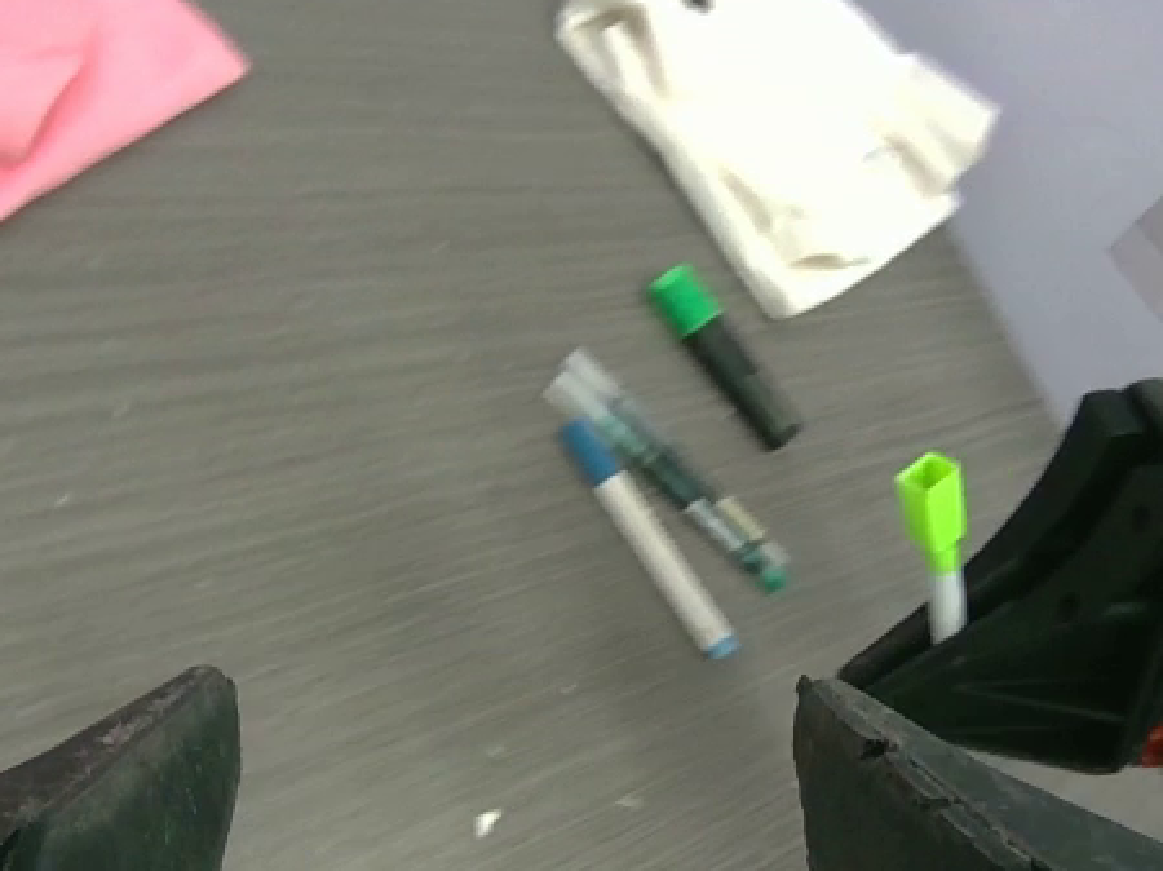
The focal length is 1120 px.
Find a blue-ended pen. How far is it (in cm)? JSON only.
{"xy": [611, 484], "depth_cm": 49.1}
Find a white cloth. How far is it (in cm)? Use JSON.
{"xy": [817, 135], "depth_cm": 66.5}
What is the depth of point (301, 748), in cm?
38.1
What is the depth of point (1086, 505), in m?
0.308
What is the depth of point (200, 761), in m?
0.132
